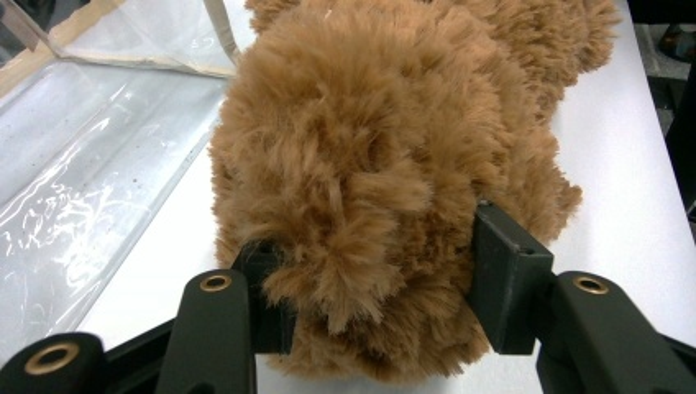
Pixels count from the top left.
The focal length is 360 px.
From where the picture was taken, the spot at pixel column 97, row 225 is about 21.8 cm away.
Comparing how far the spot at pixel column 486, row 279 and the spot at pixel column 194, row 35 are from the camera, the farther is the spot at pixel column 194, row 35.
The distance of the spot at pixel column 486, row 279 from the spot at pixel column 219, row 77 is about 28.3 cm.
Measured point to point, the spot at pixel column 156, row 166 and the spot at pixel column 453, row 168 are 22.4 cm apart.
In the real scene, the spot at pixel column 97, row 225 and the spot at pixel column 194, row 35 are separated by 20.6 cm, point to point.
The spot at pixel column 76, row 288 sits 19.5 cm from the camera.
